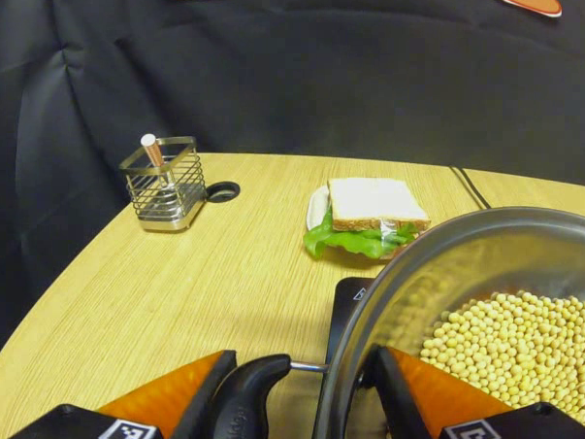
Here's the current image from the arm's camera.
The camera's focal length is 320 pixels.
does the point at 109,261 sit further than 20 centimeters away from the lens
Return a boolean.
True
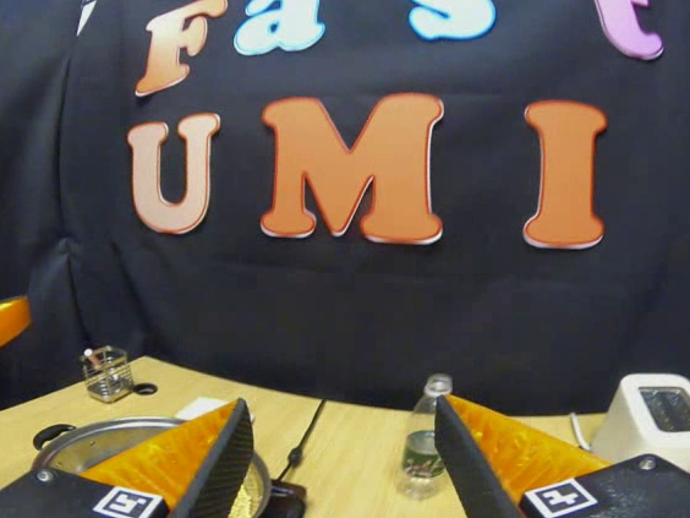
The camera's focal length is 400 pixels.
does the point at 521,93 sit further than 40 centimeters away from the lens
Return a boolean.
True
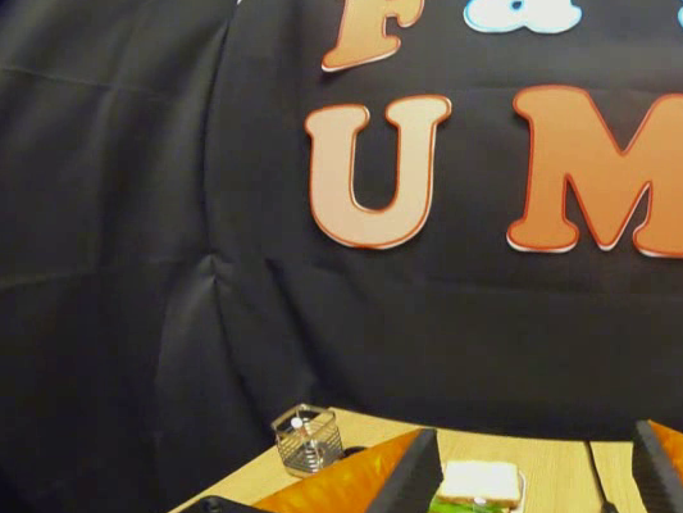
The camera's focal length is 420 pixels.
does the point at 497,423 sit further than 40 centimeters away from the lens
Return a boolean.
True
